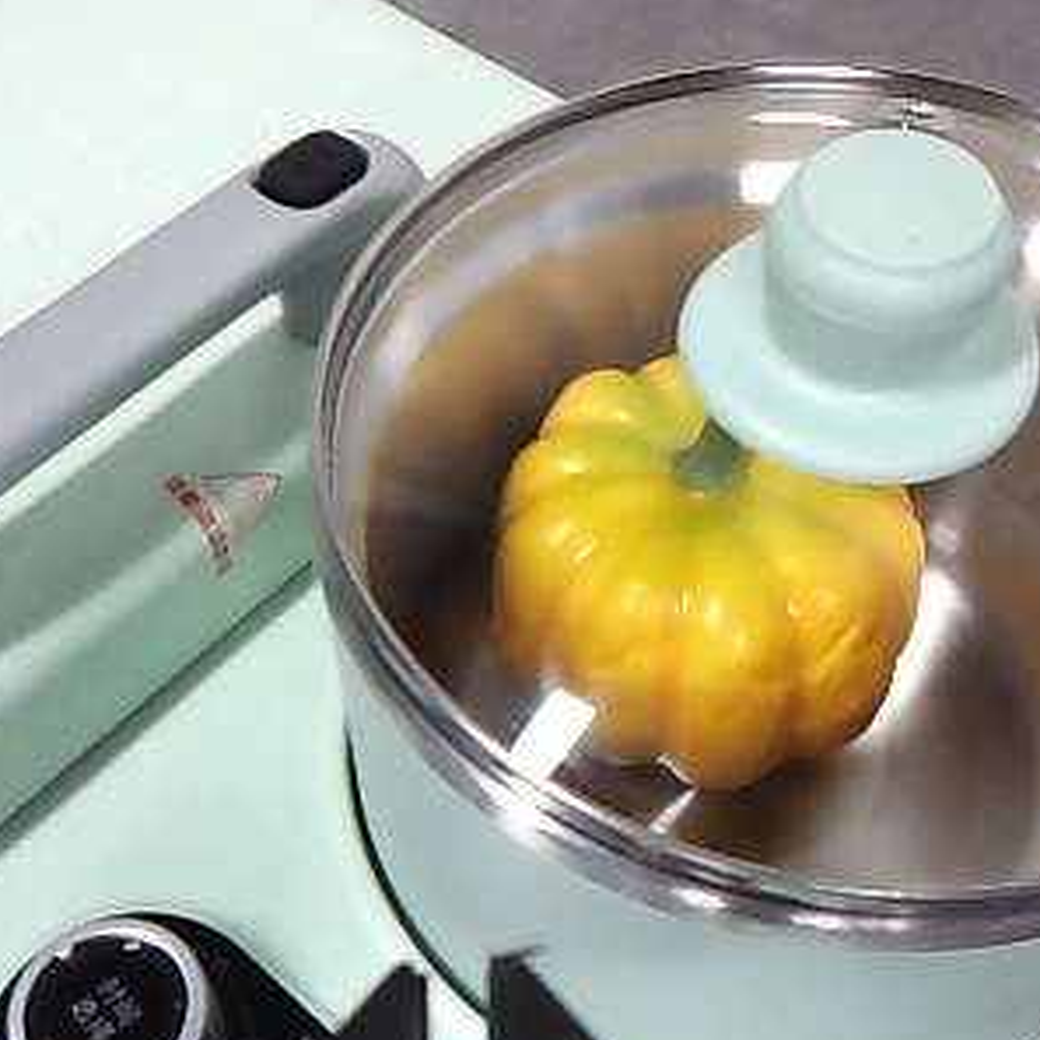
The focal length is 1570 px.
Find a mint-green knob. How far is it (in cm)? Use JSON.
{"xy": [863, 344], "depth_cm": 20.1}
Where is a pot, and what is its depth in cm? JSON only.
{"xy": [849, 936], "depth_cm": 19.6}
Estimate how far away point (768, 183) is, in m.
0.28
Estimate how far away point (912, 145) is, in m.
0.20
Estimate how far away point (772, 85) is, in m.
0.27
